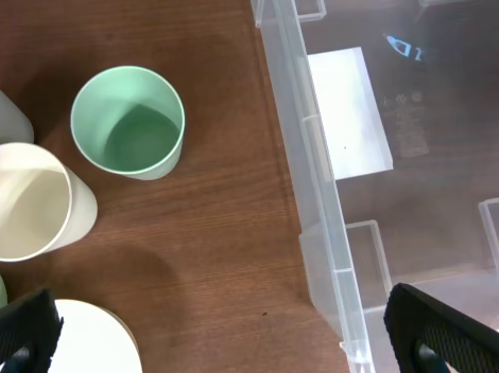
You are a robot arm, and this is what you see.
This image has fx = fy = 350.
Is the white cup near (26, 205) less than 54 centimeters from where the fingers end? Write 1 for yes and 0 for no. Answer: 1
Is the green cup near (126, 109) less than 50 centimeters from where the fingers end? Write 1 for yes and 0 for no. Answer: 1
